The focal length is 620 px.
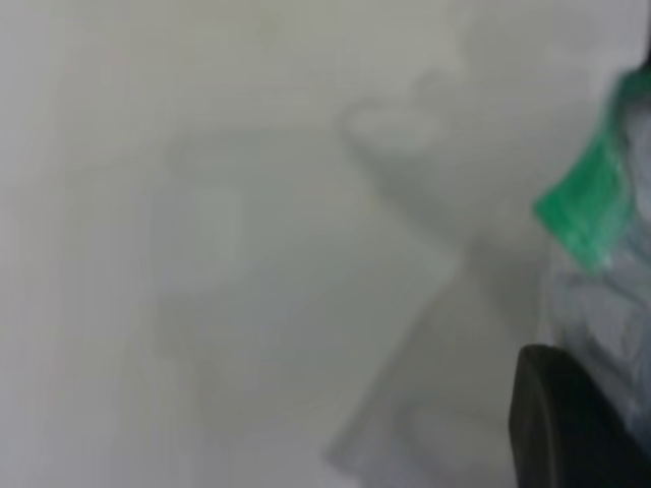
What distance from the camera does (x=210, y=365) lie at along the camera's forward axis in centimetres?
28.2

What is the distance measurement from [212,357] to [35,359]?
0.257ft

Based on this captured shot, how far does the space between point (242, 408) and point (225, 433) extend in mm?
13

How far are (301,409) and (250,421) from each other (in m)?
0.022

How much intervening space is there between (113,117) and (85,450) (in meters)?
0.157

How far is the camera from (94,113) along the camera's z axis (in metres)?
0.308

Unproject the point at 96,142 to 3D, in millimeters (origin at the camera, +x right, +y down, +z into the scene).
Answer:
(-115, -53, 307)

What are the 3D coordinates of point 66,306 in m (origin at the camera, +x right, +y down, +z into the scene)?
(-0.124, 0.026, 0.294)

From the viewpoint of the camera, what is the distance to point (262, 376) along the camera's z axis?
27.9cm

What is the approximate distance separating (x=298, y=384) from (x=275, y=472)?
0.038m

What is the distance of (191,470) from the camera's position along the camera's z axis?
261 mm

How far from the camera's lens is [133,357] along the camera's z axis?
28.3cm

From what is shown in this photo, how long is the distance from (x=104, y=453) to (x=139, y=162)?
0.137 m

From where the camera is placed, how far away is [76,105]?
12.10 inches

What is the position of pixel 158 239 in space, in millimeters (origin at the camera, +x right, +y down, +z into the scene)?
(-85, -6, 306)

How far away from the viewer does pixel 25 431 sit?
267mm

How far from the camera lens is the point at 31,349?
0.284 metres

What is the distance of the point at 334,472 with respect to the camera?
0.257m
